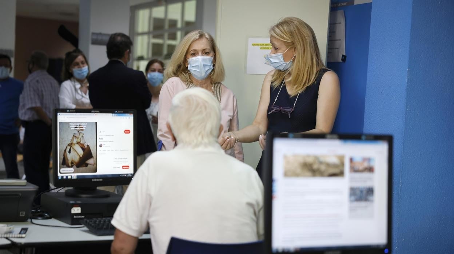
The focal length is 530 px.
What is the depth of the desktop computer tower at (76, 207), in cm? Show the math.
Endpoints: (40, 205), (119, 203)
True span: about 38.1 cm
Span in pixels = sqrt((119 - 40)^2 + (205 - 203)^2) = 79 px
Depth = focal length * true span / span in pixels = 530 * 38.1 / 79 = 255.6 cm
